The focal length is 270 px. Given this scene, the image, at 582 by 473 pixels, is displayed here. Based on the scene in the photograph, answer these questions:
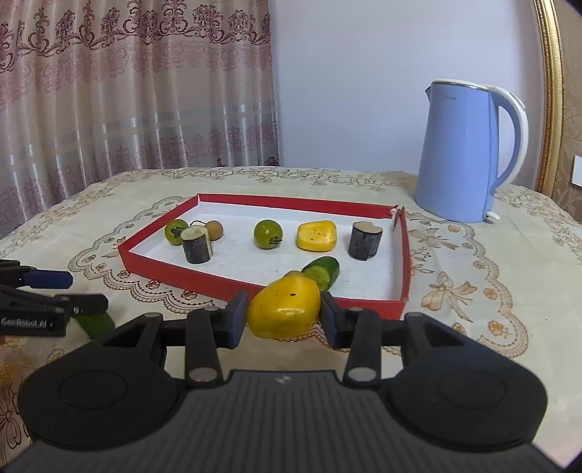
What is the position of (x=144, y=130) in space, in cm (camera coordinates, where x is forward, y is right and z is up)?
(92.8, -55.2, 39.8)

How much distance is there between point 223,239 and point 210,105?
97.9 cm

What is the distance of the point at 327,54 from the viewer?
3.410 feet

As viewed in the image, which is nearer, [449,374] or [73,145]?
[449,374]

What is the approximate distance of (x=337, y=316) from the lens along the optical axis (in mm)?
98

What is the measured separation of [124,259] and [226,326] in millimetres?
256

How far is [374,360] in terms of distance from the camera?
0.204 ft

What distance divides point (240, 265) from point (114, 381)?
0.836 ft

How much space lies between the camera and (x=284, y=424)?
42 mm

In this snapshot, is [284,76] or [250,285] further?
[284,76]

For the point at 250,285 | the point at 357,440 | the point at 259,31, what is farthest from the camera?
the point at 259,31

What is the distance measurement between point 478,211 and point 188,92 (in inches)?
43.02

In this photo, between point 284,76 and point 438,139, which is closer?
point 438,139

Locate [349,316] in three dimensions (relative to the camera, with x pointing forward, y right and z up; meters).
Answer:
(0.095, 0.025, -0.032)

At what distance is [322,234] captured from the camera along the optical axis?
0.314 metres

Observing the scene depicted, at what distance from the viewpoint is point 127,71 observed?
75.8 cm

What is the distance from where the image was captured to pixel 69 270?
29.7 cm

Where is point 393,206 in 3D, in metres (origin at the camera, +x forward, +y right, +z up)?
(0.343, 0.148, 0.032)

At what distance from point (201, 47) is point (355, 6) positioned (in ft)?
2.282

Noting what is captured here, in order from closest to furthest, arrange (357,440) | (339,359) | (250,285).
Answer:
(357,440) → (339,359) → (250,285)

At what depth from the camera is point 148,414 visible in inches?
1.57

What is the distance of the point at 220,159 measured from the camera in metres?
1.267

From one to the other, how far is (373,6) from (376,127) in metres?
0.569
